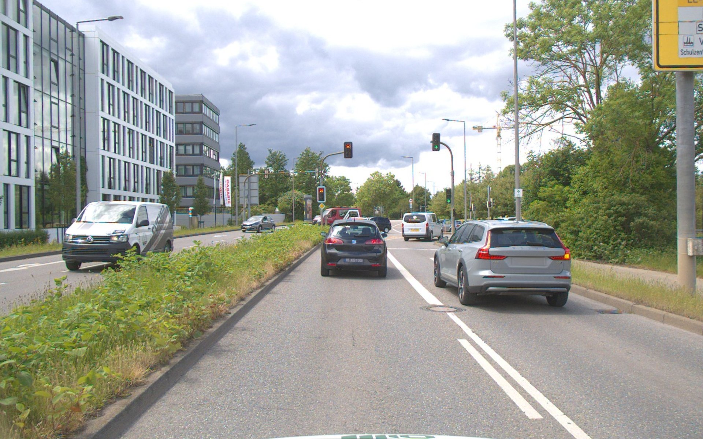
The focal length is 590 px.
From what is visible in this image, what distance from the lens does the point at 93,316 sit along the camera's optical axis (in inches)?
241

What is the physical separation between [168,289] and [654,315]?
739 centimetres

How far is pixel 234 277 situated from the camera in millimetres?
10965

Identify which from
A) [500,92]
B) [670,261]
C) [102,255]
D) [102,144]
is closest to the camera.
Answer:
[102,255]

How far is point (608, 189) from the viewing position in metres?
26.4

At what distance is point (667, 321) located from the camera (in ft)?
29.5

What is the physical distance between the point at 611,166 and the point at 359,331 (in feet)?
79.3

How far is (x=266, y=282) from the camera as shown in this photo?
40.5ft

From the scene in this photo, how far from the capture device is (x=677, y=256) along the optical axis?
25789mm

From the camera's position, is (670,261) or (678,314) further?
(670,261)

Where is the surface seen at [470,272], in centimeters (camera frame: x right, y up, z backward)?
(197, -95, -1033)

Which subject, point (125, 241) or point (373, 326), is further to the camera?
point (125, 241)

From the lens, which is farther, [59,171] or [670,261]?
[59,171]

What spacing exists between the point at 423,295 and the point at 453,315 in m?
2.31

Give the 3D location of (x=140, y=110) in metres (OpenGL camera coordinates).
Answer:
(-24.57, 11.45, -67.05)

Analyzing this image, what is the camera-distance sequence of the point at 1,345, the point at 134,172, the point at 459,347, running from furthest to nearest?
the point at 134,172
the point at 459,347
the point at 1,345

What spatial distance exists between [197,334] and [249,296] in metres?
3.65

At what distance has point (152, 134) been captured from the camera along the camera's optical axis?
71.7 meters

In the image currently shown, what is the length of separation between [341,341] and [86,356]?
3.26 metres

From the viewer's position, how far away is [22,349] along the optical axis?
4.05 metres

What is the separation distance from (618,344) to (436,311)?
125 inches

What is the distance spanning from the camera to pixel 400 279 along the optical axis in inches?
584

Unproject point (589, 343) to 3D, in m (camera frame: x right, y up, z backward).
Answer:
(2.90, -1.52, -7.39)
